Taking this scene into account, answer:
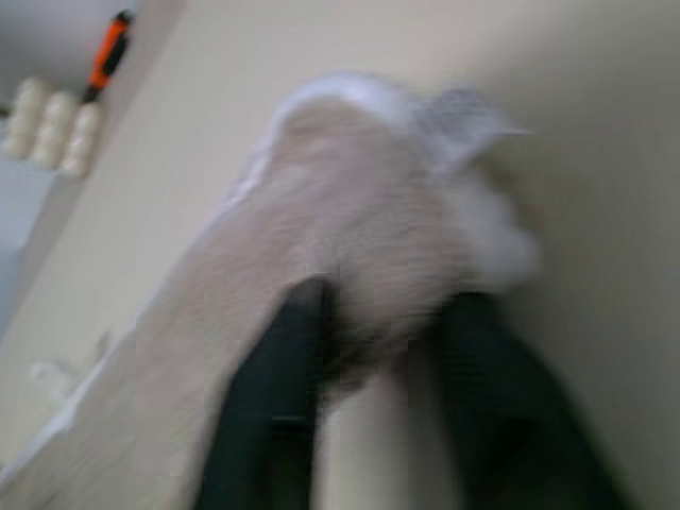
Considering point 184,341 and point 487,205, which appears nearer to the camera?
point 487,205

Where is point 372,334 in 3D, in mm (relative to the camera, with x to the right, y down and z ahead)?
(7, 15, 79)

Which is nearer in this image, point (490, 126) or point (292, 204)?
point (490, 126)

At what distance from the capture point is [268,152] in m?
0.14

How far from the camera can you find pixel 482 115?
0.266ft

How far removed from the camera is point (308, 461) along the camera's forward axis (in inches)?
2.48

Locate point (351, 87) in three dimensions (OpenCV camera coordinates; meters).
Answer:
(0.004, -0.042, 0.106)

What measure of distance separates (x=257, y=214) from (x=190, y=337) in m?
0.04

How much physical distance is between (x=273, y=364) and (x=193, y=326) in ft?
0.23

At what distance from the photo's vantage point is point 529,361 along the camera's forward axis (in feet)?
0.21

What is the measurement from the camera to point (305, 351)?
0.07 m

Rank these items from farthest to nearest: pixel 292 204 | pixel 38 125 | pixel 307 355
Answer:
1. pixel 38 125
2. pixel 292 204
3. pixel 307 355

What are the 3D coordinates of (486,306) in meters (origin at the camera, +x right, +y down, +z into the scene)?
(0.025, 0.009, 0.070)

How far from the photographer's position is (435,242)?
8.0 cm

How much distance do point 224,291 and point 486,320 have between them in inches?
3.11

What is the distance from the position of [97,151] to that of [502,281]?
1.547 feet

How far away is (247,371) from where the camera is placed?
6.7 cm

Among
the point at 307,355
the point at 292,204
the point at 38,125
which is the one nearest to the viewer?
the point at 307,355

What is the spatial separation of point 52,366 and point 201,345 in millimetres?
291

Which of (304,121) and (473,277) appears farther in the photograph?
(304,121)

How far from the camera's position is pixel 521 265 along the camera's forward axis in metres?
0.08

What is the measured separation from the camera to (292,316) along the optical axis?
2.90 inches
